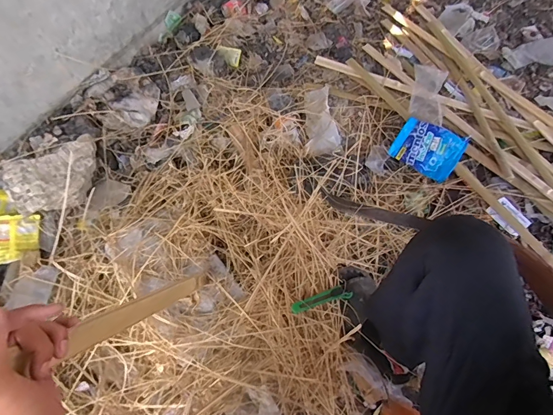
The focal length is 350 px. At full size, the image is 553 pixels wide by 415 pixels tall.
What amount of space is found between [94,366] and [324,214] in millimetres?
615

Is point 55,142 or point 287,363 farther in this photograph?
point 55,142

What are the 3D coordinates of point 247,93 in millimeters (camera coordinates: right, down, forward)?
(-90, -371, 1165)

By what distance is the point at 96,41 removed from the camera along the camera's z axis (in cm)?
111.6

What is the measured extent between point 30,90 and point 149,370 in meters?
0.805

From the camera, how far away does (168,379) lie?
761 millimetres

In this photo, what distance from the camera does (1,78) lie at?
958mm

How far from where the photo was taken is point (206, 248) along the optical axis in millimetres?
839

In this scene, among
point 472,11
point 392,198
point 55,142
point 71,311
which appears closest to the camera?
point 71,311

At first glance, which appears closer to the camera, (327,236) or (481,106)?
(327,236)

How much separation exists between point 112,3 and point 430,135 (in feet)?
3.320

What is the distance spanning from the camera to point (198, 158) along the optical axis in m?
0.934

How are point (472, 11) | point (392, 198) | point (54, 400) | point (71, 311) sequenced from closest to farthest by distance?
point (54, 400) < point (71, 311) < point (392, 198) < point (472, 11)

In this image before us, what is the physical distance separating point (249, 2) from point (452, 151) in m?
0.955

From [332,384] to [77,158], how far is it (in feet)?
2.800

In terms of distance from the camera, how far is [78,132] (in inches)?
42.69

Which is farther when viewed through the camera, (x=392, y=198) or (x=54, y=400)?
(x=392, y=198)

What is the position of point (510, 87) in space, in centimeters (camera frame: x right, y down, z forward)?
(76.4, -39.1, 107.5)

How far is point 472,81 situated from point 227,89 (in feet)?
2.606

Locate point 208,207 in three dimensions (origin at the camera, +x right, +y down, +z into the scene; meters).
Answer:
(-0.160, 0.001, 0.870)

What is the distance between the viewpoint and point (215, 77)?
119.0cm

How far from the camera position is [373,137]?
1.055m

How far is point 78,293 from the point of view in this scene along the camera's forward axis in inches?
33.89
